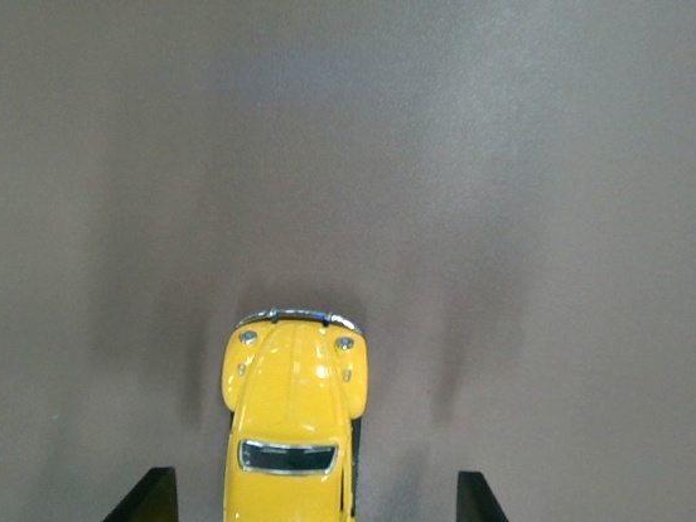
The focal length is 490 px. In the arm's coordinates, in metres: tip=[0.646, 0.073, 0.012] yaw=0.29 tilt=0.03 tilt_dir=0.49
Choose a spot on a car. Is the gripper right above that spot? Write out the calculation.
Car: pixel (290, 465)
Spot straight below the gripper: (321, 482)
Offset right in the picture ≈ -0.008 m
Offset up in the picture ≈ 0.016 m
Picture right, in the arm's axes = (cos(yaw), sin(yaw)) = (cos(0.29), sin(0.29)) = (0.958, 0.286)
Picture up, in the arm's axes = (-sin(yaw), cos(yaw)) = (-0.286, 0.958)
Move = offset right × picture right + offset up × picture up = -0.008 × (0.958, 0.286) + 0.016 × (-0.286, 0.958) = (-0.012, 0.013) m
New position = tip + move = (0.646, 0.073) + (-0.012, 0.013) = (0.634, 0.086) m
Length of the move = √((-0.012)² + 0.013²) = 0.018 m
Lined up (within 0.02 m)? 0.018 < 0.02, so yes
